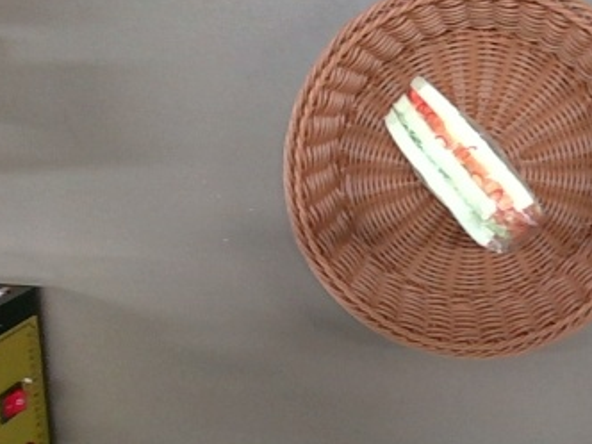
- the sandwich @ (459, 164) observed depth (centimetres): 48
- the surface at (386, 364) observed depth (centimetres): 62
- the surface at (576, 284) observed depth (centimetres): 53
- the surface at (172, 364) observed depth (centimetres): 66
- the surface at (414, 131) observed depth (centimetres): 51
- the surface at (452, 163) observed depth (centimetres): 48
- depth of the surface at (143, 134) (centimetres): 62
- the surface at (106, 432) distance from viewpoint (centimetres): 68
